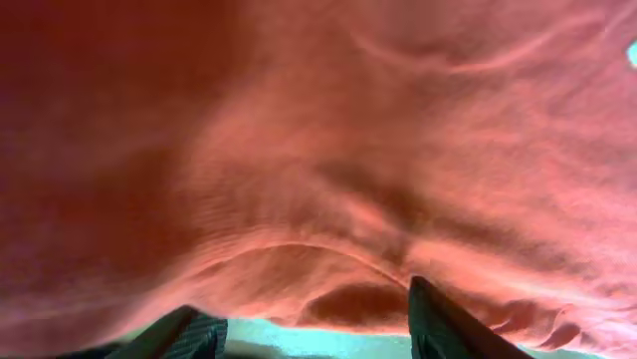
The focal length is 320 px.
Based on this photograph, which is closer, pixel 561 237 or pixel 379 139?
pixel 379 139

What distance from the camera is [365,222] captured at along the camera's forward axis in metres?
0.086

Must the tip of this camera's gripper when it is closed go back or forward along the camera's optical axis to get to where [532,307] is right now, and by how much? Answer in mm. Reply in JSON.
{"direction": "forward", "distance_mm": 37}

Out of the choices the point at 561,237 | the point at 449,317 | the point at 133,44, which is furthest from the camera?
the point at 561,237

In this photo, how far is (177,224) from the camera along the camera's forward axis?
71 millimetres

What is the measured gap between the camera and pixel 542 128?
67mm

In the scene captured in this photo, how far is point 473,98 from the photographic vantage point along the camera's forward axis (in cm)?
6.2

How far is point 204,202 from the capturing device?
0.070 m

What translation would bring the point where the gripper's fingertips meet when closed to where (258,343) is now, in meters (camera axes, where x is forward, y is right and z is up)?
(0.083, -0.033, -0.057)

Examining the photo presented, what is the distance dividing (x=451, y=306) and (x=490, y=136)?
0.127 ft

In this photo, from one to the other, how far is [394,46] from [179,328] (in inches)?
2.65

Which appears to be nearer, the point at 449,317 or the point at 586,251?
the point at 449,317

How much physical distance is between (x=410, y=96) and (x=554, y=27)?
2.5cm

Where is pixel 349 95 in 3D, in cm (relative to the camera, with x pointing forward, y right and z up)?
(6.0, 0.6, 1.6)

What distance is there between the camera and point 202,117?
5.7 cm

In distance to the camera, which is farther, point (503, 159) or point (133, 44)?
point (503, 159)

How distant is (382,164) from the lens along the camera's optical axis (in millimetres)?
74

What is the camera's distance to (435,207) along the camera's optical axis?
84 mm

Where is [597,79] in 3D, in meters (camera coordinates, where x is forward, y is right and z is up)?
(0.060, 0.052, 0.019)

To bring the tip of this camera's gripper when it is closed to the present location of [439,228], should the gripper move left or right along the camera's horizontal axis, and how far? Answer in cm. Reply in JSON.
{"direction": "right", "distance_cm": 3.4}

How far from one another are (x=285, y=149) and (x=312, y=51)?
0.85 inches

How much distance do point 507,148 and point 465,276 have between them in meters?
0.055

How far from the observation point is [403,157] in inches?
2.86

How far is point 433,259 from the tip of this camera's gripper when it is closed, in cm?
3.7

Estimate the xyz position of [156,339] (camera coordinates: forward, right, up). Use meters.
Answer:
(0.061, -0.031, -0.030)

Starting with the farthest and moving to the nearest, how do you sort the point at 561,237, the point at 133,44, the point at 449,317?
1. the point at 561,237
2. the point at 449,317
3. the point at 133,44
